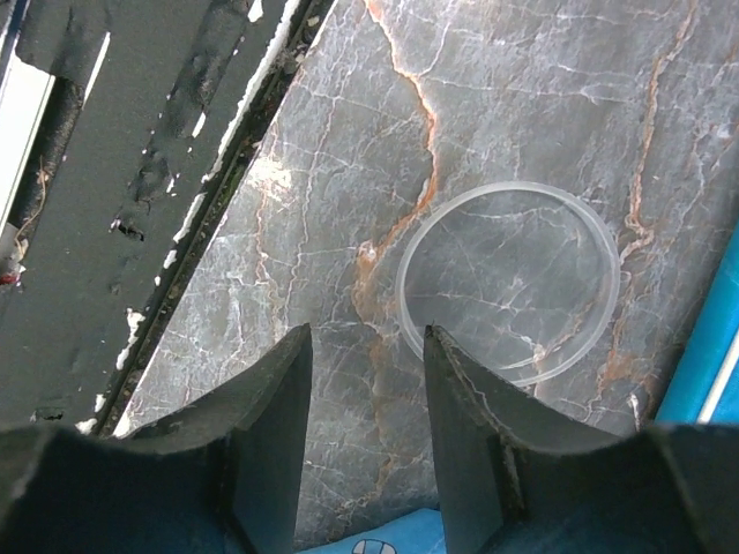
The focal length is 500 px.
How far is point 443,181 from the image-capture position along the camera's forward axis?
144 mm

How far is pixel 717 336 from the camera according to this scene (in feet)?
0.463

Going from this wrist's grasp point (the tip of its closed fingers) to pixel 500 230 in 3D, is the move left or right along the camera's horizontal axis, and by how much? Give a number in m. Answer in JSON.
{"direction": "right", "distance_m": 0.040}

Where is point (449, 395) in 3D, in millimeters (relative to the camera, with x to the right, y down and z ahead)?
(15, 22, 94)

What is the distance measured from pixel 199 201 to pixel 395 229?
0.191 ft

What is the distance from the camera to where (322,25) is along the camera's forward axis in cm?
12.9

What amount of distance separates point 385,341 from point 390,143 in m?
0.063

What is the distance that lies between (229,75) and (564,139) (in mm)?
93

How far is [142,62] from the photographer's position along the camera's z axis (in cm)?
13.2

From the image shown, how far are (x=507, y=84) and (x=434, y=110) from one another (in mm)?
20

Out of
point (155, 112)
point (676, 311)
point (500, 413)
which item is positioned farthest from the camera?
point (676, 311)

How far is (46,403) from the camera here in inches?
6.80

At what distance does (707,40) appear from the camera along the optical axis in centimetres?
12.9

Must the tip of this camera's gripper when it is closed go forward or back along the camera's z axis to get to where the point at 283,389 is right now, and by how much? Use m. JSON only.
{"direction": "back", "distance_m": 0.053}

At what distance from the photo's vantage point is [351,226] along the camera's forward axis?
14.9cm

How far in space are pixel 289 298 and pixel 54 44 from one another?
0.093 metres

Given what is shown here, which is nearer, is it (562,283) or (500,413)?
(500,413)

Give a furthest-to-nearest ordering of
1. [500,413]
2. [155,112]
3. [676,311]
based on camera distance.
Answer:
[676,311], [155,112], [500,413]

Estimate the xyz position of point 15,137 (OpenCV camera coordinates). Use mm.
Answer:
(-99, -39, 139)

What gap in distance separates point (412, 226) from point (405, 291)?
0.021 metres

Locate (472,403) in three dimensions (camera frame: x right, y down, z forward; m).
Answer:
(0.018, 0.022, 0.086)

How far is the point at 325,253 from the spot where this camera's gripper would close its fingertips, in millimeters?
28

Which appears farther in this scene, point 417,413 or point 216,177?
point 417,413

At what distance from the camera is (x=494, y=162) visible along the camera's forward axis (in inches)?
5.57

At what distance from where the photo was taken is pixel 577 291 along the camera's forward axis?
0.511ft

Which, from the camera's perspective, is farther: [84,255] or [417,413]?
[417,413]

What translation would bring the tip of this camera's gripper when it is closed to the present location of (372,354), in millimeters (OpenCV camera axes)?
(2, 8, 15)
